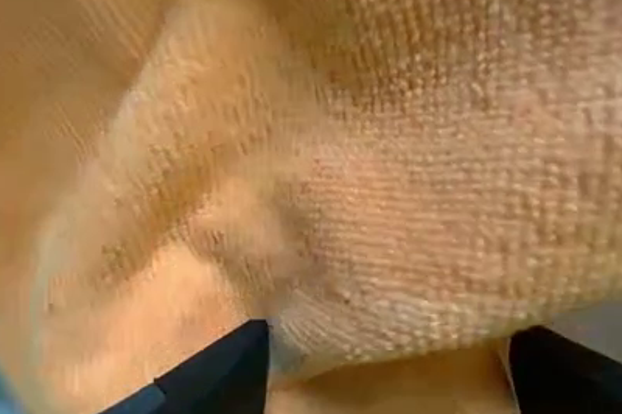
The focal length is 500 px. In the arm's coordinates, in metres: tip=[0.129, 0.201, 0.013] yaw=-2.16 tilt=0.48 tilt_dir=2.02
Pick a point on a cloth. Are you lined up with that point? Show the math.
Cloth: at (395, 162)
Spot straight below the gripper: (402, 342)
Offset right in the image ≈ -0.004 m
Offset up in the image ≈ 0.043 m
Image right, in the arm's axes = (cos(yaw), sin(yaw)) = (cos(-2.16), sin(-2.16)) = (-0.556, -0.831)
Image up, in the arm's axes = (-sin(yaw), cos(yaw)) = (0.831, -0.556)
Move = offset right · image right + offset up · image up = -0.004 · (-0.556, -0.831) + 0.043 · (0.831, -0.556) = (0.038, -0.021) m
New position = tip + move = (0.129, 0.201) + (0.038, -0.021) = (0.167, 0.180) m
Length of the move = √(0.038² + (-0.021)²) = 0.043 m
Lined up (within 0.02 m)? 0.043 ≥ 0.02, so no
